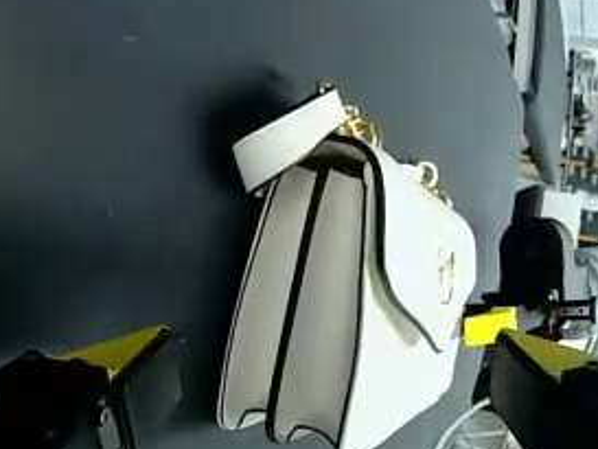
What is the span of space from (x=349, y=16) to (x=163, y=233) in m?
0.160

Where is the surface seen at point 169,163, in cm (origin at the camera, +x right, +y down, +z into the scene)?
(-4.6, -2.1, 16.0)

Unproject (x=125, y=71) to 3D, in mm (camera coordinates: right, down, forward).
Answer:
(-56, -48, 136)

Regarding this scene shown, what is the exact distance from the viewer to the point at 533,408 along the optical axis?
0.273 feet

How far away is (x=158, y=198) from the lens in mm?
158

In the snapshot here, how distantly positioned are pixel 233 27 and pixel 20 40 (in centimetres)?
8.9

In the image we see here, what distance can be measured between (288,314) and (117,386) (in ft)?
0.354

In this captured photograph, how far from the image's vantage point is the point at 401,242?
191 millimetres

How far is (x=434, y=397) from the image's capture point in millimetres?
290

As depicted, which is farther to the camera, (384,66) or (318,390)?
(384,66)

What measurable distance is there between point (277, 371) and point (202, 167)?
0.087m

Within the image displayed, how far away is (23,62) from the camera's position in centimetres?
10.7

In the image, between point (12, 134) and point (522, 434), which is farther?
point (12, 134)

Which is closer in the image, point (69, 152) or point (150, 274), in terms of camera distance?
point (69, 152)

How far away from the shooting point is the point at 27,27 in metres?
0.105

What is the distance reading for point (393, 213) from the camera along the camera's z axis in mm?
182

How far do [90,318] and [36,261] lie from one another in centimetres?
2.9

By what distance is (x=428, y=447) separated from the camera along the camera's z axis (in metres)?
0.598

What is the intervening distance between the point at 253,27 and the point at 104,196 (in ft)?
0.307

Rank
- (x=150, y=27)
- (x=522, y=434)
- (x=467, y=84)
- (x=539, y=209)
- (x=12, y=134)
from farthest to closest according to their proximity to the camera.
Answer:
1. (x=539, y=209)
2. (x=467, y=84)
3. (x=150, y=27)
4. (x=12, y=134)
5. (x=522, y=434)

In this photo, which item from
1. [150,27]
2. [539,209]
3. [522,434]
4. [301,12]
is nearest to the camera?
[522,434]

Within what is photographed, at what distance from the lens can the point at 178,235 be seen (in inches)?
6.66

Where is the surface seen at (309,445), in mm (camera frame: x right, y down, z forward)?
(5, 149, 287)
